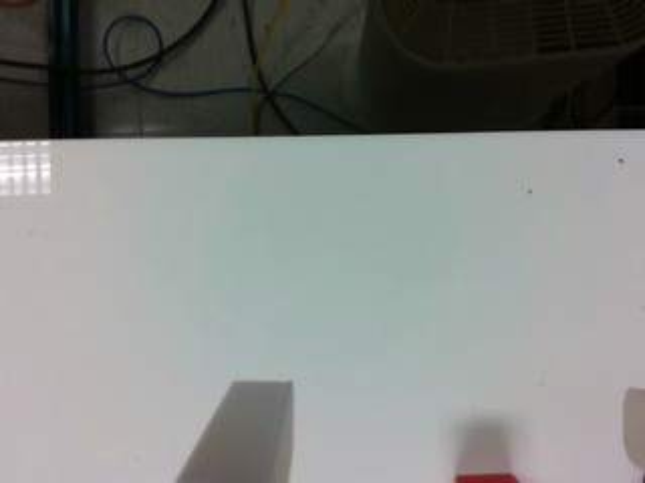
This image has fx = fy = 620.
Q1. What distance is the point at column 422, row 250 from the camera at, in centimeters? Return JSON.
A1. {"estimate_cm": 30.5}

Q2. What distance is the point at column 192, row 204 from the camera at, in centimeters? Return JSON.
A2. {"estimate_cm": 30.4}

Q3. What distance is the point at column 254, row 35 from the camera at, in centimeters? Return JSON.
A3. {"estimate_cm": 121.0}

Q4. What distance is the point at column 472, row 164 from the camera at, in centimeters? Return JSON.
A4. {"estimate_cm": 30.5}

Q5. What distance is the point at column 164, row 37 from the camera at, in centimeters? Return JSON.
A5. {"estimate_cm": 121.8}

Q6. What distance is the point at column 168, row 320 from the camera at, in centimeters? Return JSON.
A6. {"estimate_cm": 30.5}

